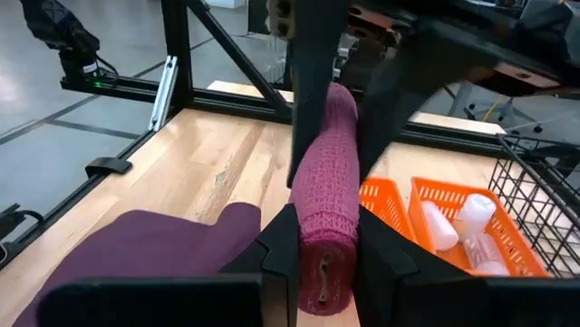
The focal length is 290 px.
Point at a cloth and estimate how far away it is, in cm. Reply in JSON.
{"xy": [324, 184], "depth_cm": 9.3}
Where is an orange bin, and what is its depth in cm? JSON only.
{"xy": [448, 194], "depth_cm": 39.0}
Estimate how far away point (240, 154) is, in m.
0.508
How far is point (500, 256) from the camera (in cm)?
33.1
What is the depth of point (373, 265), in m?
0.070
